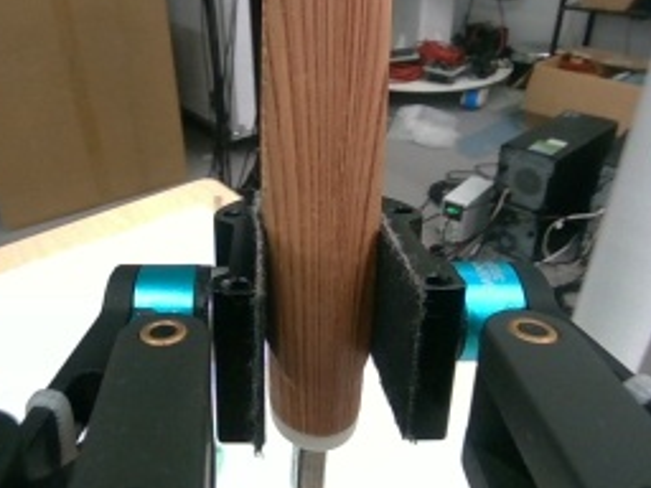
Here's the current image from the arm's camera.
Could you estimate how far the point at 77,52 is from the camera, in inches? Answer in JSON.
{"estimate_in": 69.1}
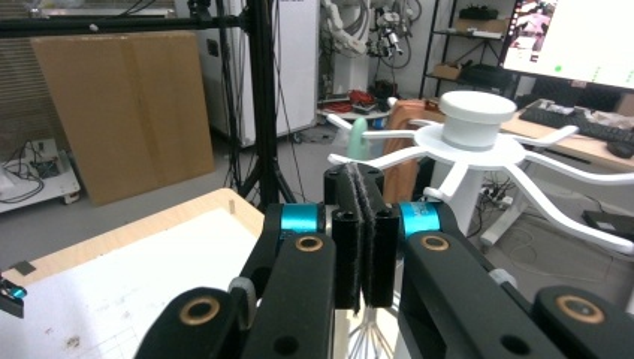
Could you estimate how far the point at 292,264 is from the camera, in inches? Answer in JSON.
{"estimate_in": 2.5}
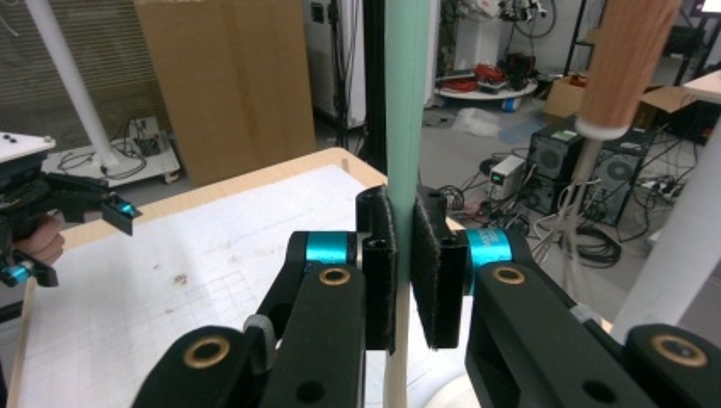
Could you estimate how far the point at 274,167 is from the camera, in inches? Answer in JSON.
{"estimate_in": 31.0}
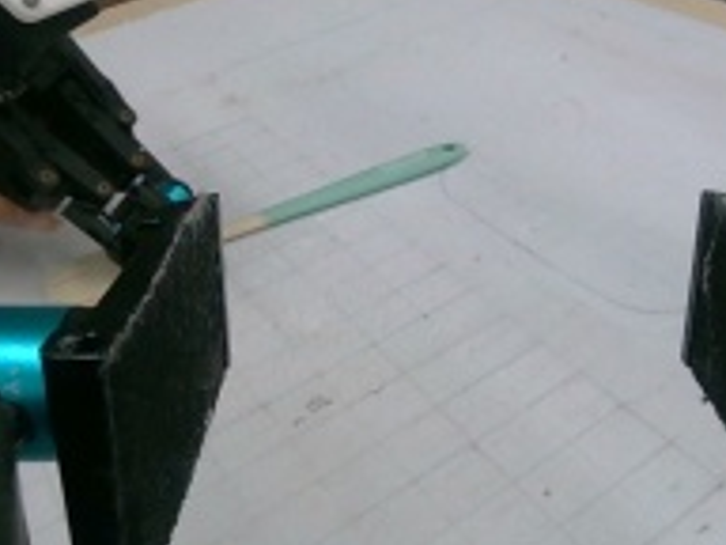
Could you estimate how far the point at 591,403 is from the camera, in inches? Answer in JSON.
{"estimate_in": 10.8}
